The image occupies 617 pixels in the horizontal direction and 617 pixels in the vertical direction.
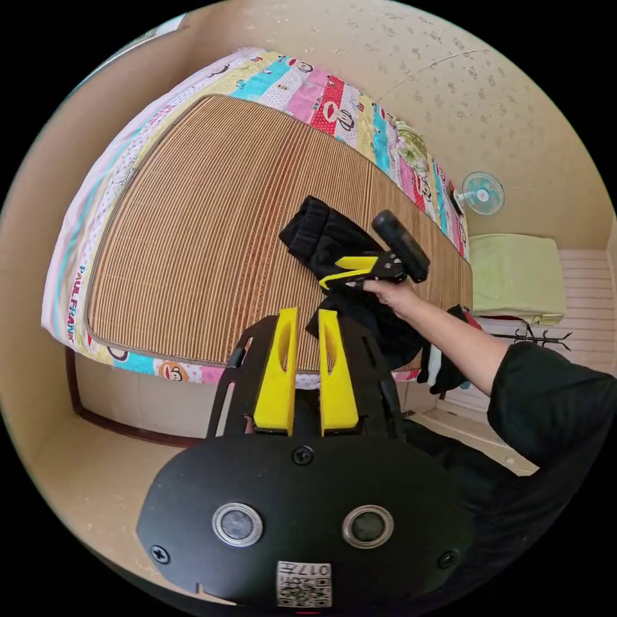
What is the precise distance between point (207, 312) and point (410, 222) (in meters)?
0.873

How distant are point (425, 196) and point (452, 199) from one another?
1.833ft

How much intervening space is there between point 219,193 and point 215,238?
117mm

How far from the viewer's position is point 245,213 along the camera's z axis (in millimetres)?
379

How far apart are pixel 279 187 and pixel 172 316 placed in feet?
1.345

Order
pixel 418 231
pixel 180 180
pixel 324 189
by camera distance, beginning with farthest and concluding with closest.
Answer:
pixel 418 231, pixel 324 189, pixel 180 180

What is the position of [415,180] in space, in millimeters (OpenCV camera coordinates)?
(571, -742, 750)

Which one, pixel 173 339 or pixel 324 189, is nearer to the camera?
pixel 173 339

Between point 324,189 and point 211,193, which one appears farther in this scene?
point 324,189

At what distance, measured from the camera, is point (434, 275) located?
81.6cm

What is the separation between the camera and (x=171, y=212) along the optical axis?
297 mm

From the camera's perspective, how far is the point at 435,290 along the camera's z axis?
0.823 meters

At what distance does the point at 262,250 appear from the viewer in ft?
1.339

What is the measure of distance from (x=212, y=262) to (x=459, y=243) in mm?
1541

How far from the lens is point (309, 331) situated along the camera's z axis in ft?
1.519

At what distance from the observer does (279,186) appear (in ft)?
1.343

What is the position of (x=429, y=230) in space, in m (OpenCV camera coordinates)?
(0.620, -0.449, 0.794)

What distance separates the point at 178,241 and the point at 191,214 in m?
0.069

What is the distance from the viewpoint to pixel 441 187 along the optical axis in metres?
0.928

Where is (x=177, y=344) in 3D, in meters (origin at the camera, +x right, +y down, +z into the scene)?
(-0.293, 0.064, 0.325)

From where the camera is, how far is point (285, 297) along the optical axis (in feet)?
1.435

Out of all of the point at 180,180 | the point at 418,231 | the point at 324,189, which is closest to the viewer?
the point at 180,180
